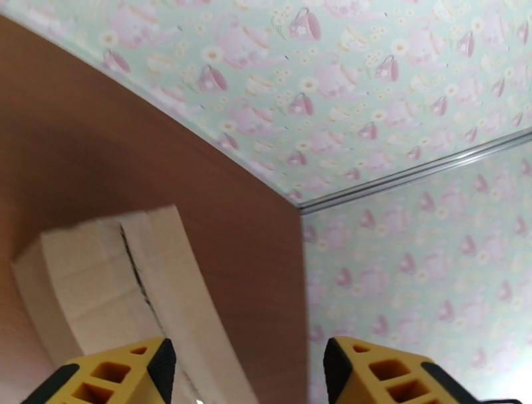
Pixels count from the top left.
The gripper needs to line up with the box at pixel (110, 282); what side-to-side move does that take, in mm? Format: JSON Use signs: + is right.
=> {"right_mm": -99}
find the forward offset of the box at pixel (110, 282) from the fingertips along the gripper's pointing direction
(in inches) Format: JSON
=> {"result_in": 2.7}
